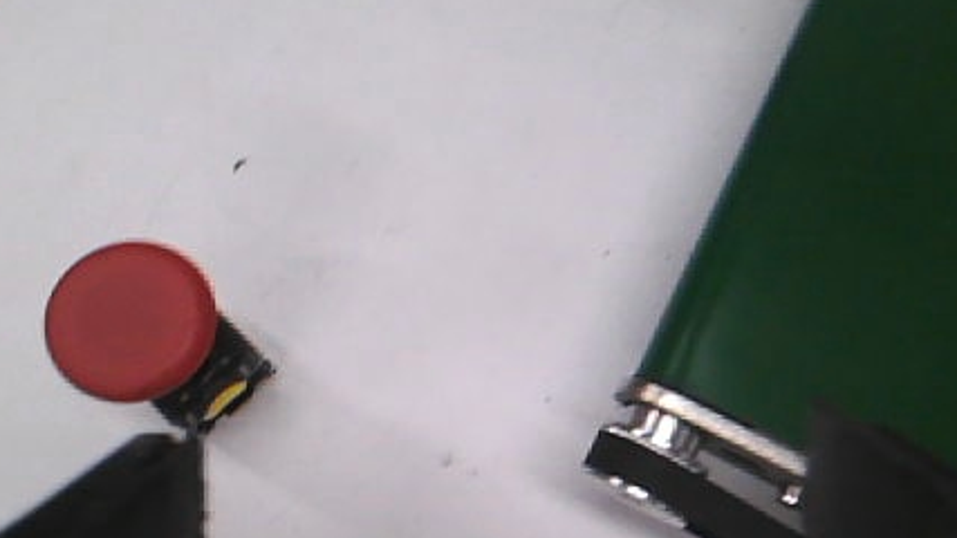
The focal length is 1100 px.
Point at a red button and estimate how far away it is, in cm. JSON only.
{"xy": [131, 319], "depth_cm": 25.2}
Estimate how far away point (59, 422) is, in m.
0.32
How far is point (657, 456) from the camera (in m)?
0.25
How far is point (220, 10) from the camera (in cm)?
35.8
